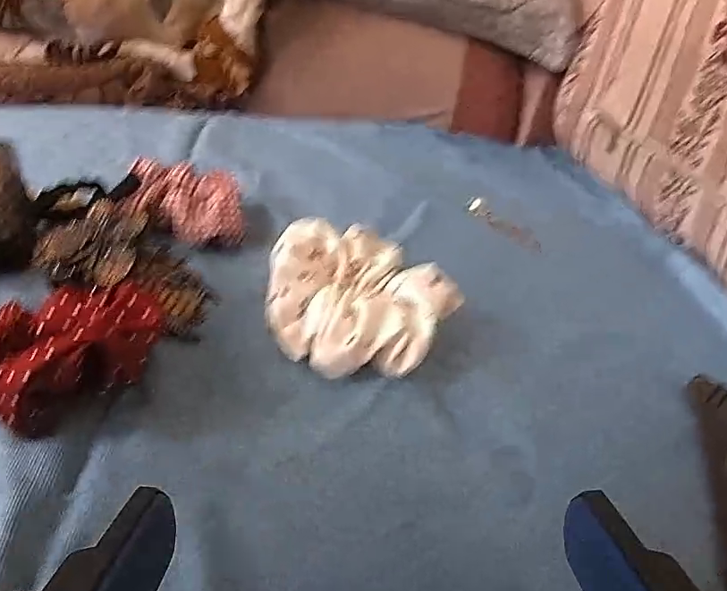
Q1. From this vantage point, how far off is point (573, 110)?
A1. 61.4 centimetres.

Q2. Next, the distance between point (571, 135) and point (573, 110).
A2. 3.2 centimetres.

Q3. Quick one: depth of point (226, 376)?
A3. 22.6 centimetres.

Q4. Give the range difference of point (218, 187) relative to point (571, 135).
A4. -29.2 centimetres.

